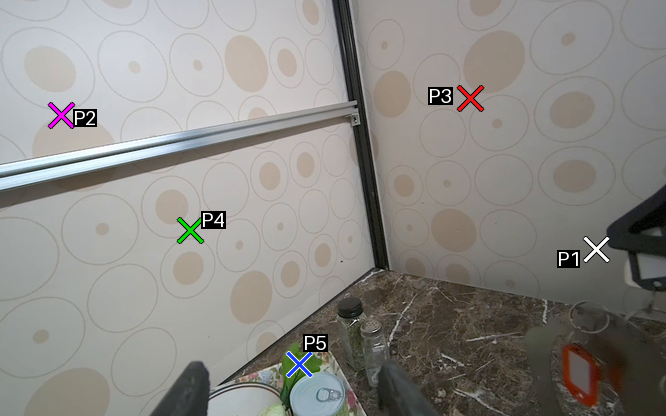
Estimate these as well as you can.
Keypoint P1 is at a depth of six hundred thirty-three millimetres.
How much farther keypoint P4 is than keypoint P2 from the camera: one hundred fifty millimetres.
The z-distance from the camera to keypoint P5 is four hundred thirty-six millimetres.
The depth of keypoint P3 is six hundred ninety-one millimetres.
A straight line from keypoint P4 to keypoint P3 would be six hundred thirty-two millimetres long.
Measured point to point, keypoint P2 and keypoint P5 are four hundred eighty-three millimetres apart.
